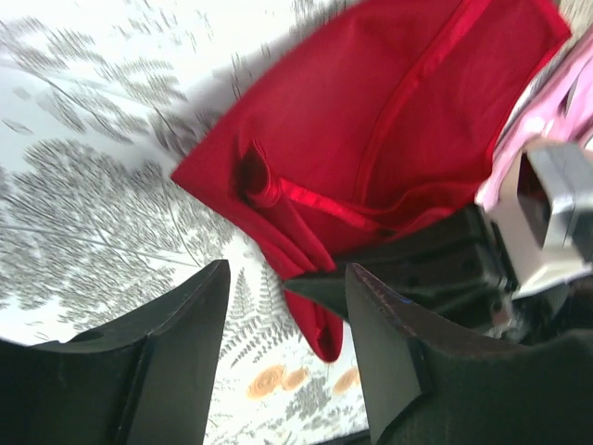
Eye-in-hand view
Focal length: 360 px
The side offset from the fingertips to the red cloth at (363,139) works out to 5 centimeters right.
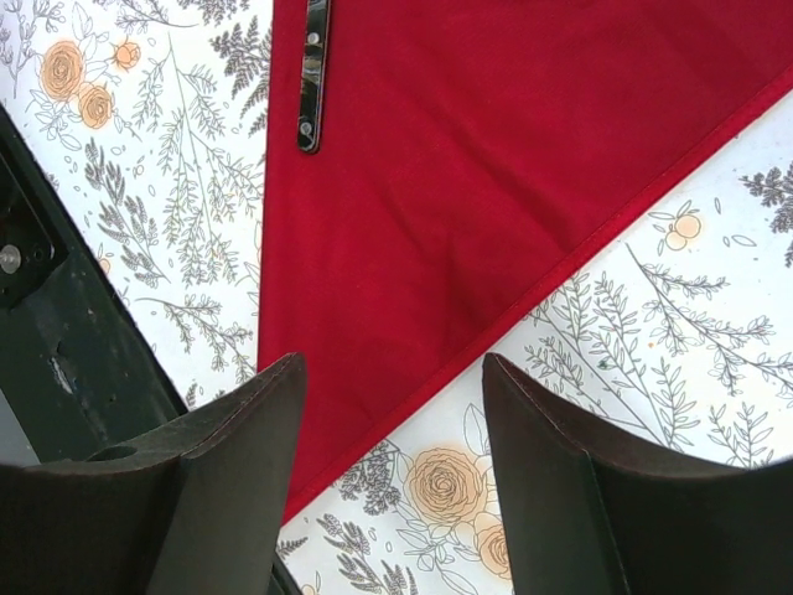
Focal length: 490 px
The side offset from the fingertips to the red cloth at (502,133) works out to 5 centimeters right.
